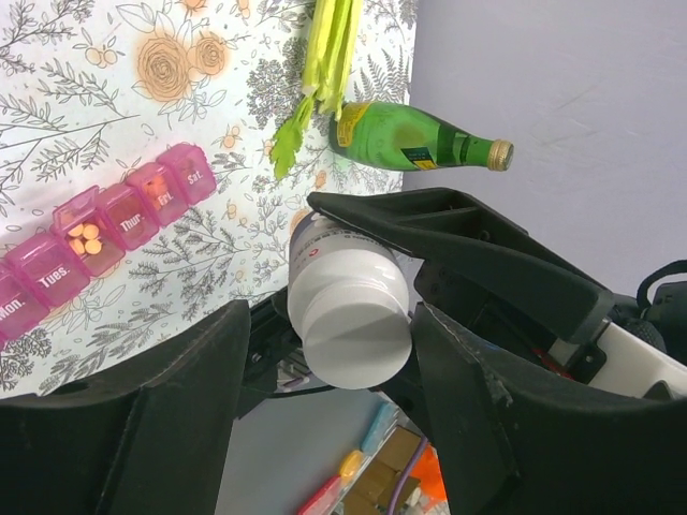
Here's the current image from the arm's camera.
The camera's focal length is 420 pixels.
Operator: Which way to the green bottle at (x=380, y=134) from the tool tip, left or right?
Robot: right
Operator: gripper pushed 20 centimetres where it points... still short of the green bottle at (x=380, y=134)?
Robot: Yes.
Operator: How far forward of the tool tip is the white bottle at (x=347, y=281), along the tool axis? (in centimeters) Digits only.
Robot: 1.1
